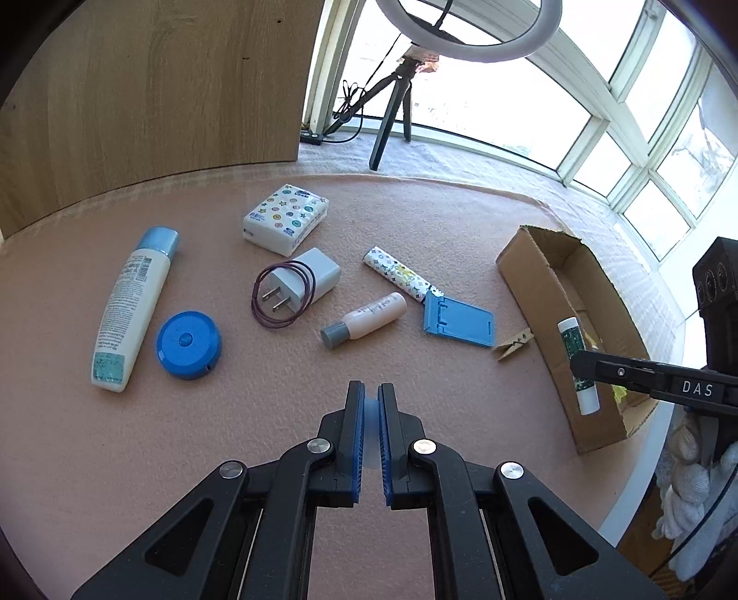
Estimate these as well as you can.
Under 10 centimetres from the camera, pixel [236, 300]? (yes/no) No.
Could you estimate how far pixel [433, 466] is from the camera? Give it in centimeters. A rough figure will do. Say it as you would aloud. Seven centimetres.
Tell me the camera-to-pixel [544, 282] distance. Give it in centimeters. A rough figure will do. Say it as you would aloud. Twenty-five centimetres.
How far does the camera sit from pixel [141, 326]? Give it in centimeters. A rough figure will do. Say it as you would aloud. Sixteen centimetres.
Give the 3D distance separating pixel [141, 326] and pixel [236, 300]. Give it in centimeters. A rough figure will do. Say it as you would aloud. Eight centimetres.
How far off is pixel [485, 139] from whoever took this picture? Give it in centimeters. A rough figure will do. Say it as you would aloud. Sixty-two centimetres.
